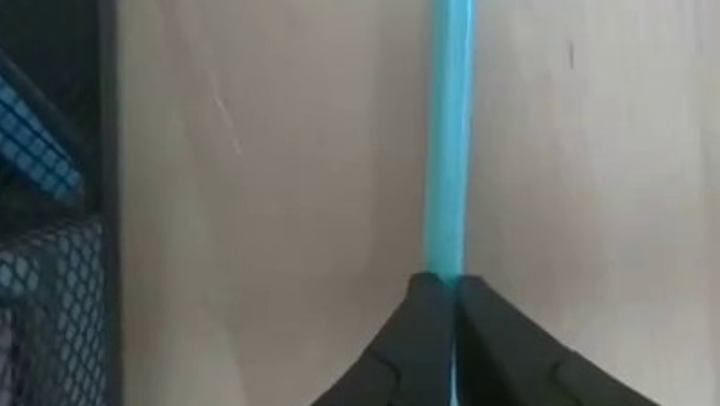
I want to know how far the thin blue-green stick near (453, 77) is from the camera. 9.5 centimetres
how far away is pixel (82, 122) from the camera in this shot 10.3 centimetres
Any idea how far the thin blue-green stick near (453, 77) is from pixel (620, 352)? 5.5 centimetres
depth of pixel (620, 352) 9.9 centimetres
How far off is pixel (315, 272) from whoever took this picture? 10.3 centimetres
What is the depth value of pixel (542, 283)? 9.9 centimetres
